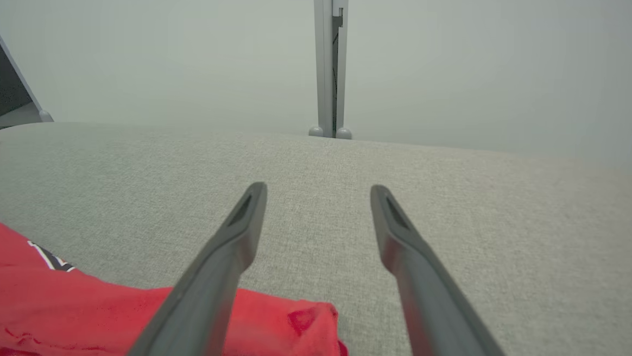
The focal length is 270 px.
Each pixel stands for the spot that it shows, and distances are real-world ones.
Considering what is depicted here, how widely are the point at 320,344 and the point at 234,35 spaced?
2.048ft

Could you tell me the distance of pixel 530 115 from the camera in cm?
52.6

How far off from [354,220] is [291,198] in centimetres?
6.4

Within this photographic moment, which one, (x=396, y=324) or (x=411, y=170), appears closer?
(x=396, y=324)

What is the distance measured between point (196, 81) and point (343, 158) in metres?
0.534

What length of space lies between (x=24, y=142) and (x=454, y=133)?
79.4 cm

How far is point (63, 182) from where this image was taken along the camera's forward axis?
0.941ft

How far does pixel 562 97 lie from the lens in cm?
49.1

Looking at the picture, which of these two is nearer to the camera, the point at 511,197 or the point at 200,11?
the point at 511,197

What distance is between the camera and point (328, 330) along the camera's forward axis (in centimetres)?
14.1

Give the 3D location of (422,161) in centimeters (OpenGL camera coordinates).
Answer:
(12.5, 2.0, -30.9)

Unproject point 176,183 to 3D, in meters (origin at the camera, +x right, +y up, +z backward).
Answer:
(-0.146, -0.006, -0.277)

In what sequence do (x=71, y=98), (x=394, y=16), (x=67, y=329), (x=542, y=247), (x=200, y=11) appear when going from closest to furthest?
(x=67, y=329) < (x=542, y=247) < (x=394, y=16) < (x=200, y=11) < (x=71, y=98)

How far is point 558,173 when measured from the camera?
0.941 ft

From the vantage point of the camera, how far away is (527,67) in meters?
0.480

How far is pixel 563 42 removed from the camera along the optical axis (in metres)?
0.443

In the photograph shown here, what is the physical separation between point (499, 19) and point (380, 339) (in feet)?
1.839

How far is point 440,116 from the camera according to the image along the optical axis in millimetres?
576

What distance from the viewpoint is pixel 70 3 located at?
625mm

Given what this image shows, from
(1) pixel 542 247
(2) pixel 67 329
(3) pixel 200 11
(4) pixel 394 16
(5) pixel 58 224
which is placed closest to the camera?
(2) pixel 67 329

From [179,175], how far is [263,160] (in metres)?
0.091

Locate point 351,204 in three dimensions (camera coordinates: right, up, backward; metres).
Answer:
(0.032, -0.024, -0.243)
